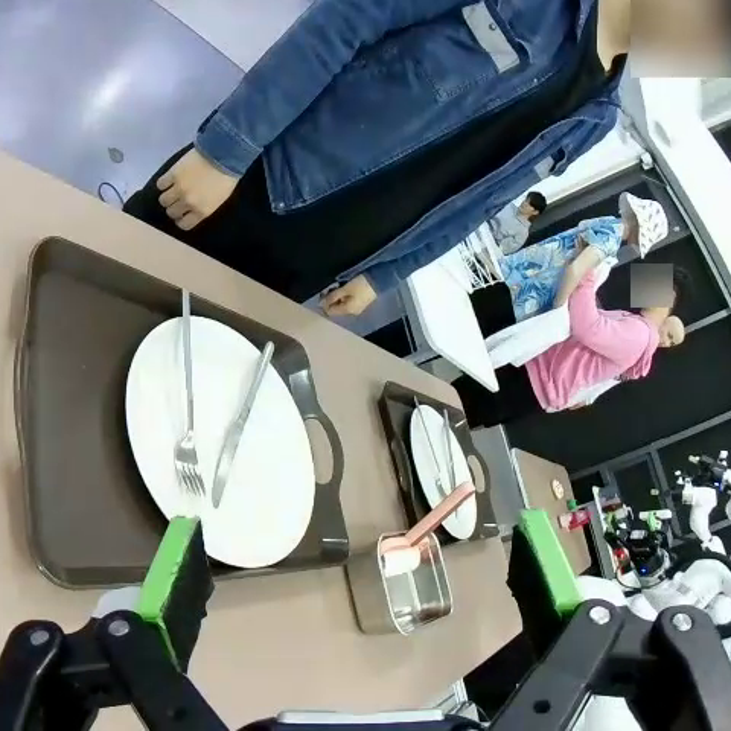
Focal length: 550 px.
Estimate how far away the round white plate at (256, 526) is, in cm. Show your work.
Physical span ≈ 25.1 cm
Opposite edges: (161, 325), (278, 560)
Apparent span = √((278 - 161)² + (560 - 325)²) = 263 px
Depth = focal length × physical span / apparent span = 550 × 25.1 / 263 = 52.5 cm
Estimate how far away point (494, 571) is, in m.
1.080
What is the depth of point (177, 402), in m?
0.493
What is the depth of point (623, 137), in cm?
411.1
